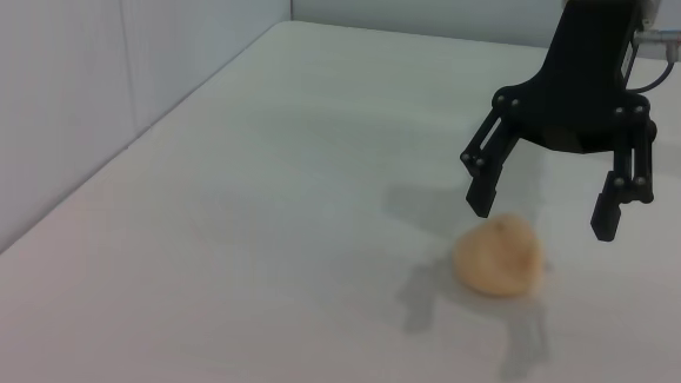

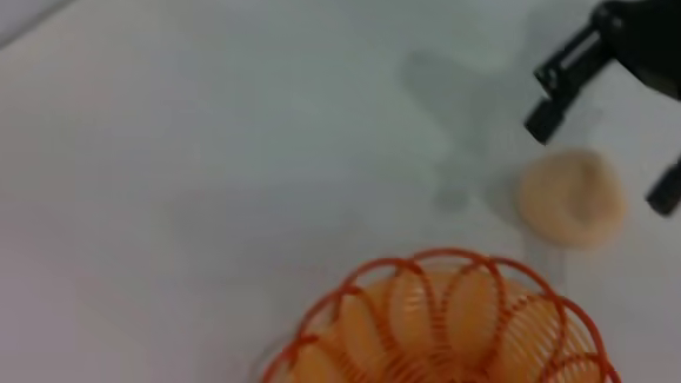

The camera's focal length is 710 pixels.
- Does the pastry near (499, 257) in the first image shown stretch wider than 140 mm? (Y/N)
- N
